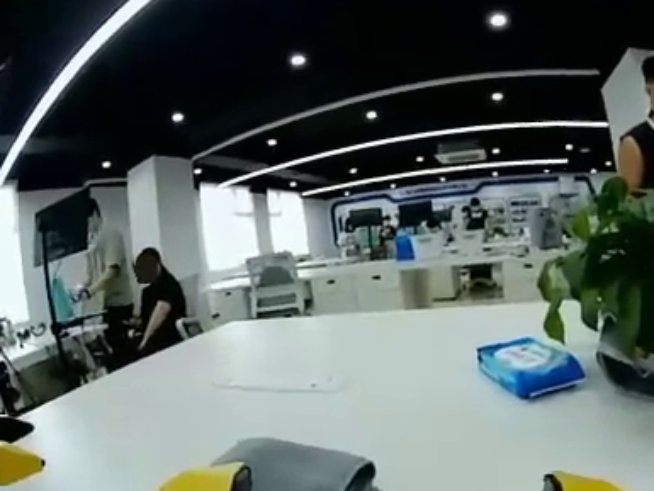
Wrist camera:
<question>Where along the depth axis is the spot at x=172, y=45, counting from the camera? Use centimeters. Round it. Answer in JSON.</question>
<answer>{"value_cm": 253}</answer>
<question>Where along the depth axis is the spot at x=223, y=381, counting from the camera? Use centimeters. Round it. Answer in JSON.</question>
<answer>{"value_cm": 67}</answer>
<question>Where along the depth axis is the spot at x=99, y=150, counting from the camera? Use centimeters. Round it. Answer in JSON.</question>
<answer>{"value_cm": 372}</answer>
